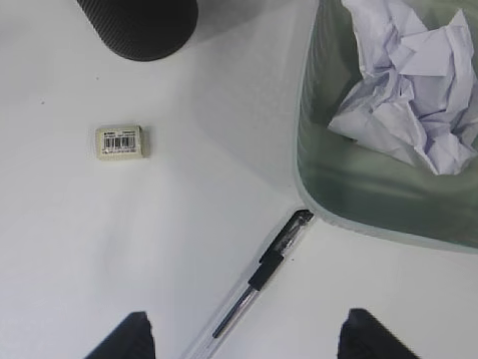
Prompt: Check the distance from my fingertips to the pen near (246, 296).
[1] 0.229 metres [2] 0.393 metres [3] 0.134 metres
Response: 1

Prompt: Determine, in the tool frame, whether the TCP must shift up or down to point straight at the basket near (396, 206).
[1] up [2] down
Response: 2

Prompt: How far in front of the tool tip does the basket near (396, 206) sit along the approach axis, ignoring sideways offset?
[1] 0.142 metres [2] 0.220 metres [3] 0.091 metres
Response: 2

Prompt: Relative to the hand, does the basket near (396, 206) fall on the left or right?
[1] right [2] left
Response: 1

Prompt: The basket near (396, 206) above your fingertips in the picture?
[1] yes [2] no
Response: 1

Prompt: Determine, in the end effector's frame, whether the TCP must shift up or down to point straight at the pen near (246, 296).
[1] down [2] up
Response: 1

